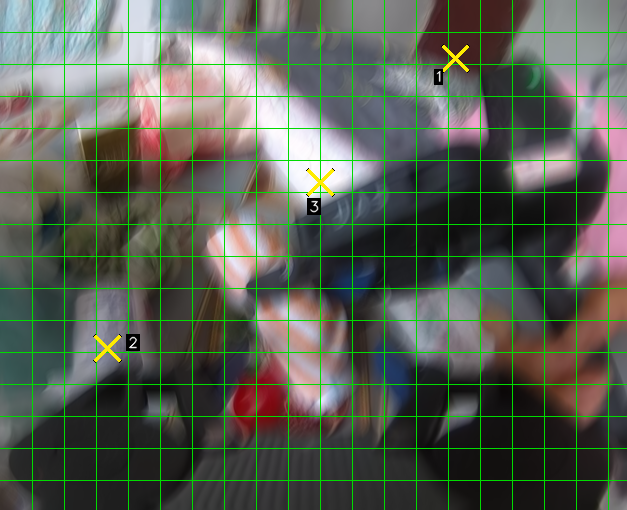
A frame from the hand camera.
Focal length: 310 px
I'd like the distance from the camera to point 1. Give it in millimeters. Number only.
2055
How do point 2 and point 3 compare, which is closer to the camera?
point 2
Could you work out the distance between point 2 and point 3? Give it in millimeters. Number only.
202
